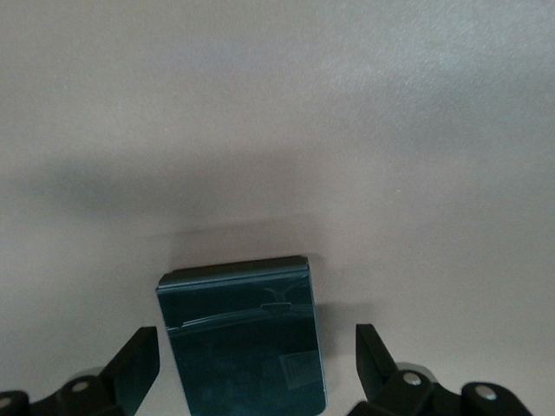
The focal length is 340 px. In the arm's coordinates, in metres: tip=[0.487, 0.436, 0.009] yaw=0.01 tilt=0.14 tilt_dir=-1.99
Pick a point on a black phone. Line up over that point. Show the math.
Black phone: pixel (243, 338)
Spot straight below the gripper: (257, 331)
Error right in the picture ~ -0.005 m
Error up in the picture ~ 0.005 m, ignoring height (the point only appears below the landing spot because of the viewpoint)
Picture right, in the arm's axes = (cos(yaw), sin(yaw)) = (cos(0.01), sin(0.01)) = (1.000, 0.010)
Picture up, in the arm's axes = (-sin(yaw), cos(yaw)) = (-0.010, 1.000)
Move = error right * picture right + error up * picture up = -0.005 * (1.000, 0.010) + 0.005 * (-0.010, 1.000) = (-0.005, 0.005) m
New position = tip + move = (0.487, 0.436) + (-0.005, 0.005) = (0.482, 0.441) m
Length of the move = sqrt((-0.005)**2 + 0.005**2) = 0.007 m
Lined up to begin with (within 0.02 m)? 0.007 < 0.02, so yes
